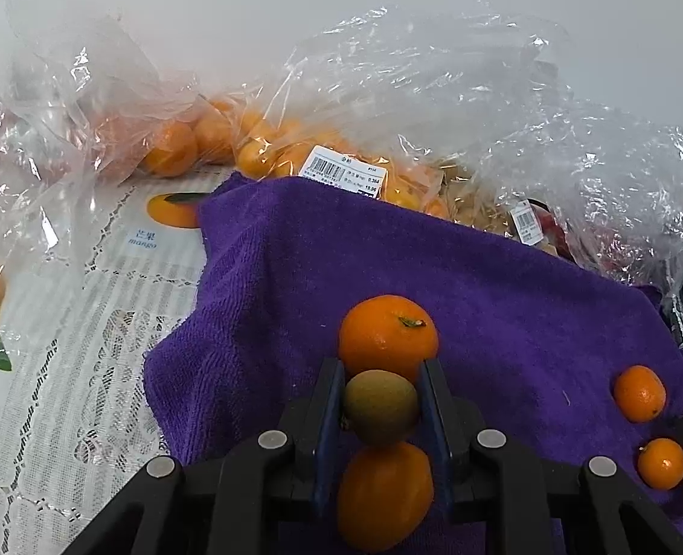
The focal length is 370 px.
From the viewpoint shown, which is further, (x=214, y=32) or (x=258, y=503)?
(x=214, y=32)

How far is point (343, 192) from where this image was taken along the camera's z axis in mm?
214

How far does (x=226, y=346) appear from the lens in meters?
0.118

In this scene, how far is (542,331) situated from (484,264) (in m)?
0.063

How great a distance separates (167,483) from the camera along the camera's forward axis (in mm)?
65

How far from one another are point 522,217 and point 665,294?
20.4 cm

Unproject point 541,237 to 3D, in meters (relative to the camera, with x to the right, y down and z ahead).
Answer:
(0.169, -0.034, 0.281)

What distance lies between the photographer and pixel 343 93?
0.267m

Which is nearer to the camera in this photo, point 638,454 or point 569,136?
point 638,454

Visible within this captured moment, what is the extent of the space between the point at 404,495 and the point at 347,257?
0.135 m

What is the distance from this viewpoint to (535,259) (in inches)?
9.35

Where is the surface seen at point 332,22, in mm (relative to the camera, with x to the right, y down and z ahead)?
(-14, -226, 275)

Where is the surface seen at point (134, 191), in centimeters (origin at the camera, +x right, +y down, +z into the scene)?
(-13.8, -5.5, 21.3)

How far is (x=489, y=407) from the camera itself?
16.8cm

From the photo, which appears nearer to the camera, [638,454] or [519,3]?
[638,454]

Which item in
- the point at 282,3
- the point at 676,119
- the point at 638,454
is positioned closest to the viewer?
the point at 638,454

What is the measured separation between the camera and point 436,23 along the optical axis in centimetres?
23.3

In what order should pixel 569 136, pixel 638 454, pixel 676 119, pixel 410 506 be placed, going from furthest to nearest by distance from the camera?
pixel 676 119
pixel 569 136
pixel 638 454
pixel 410 506

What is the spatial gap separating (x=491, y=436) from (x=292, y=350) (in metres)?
0.104

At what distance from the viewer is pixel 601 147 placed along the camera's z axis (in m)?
0.274

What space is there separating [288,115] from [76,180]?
0.159m

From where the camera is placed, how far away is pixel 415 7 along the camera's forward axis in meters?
0.270

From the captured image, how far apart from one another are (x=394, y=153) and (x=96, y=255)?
0.722 feet
